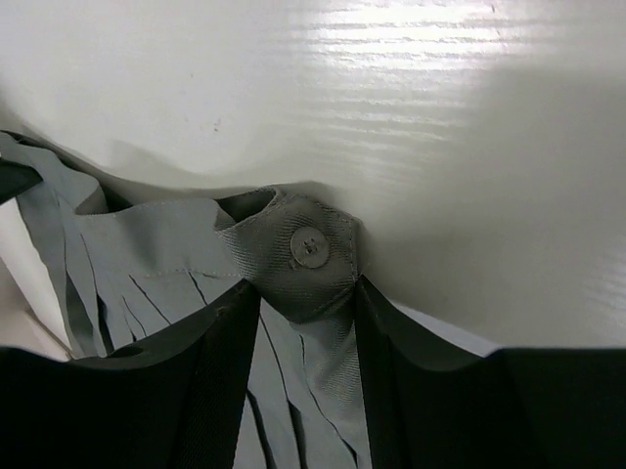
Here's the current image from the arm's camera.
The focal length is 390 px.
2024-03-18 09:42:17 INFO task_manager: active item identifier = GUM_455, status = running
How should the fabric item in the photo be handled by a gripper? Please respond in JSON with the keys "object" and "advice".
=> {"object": "fabric item", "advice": "Grip a fold of the cloth gently but securely, and lift it slowly to avoid snagging or tearing the material."}
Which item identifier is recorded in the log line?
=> The recorded item identifier is GUM_455.
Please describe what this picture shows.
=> The picture shows a grey garment with a button and pleat-like folds lying on a pale, glossy surface, with two dark gripper fingers positioned at a raised part of the fabric.
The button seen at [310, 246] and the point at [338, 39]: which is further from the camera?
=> The button seen at [310, 246].
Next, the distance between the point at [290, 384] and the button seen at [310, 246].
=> They're about 10.9 cm apart.
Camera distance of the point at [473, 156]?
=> Around 10.0 cm.
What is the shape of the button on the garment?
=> The button is round.
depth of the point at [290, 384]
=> Roughly 21.0 cm.
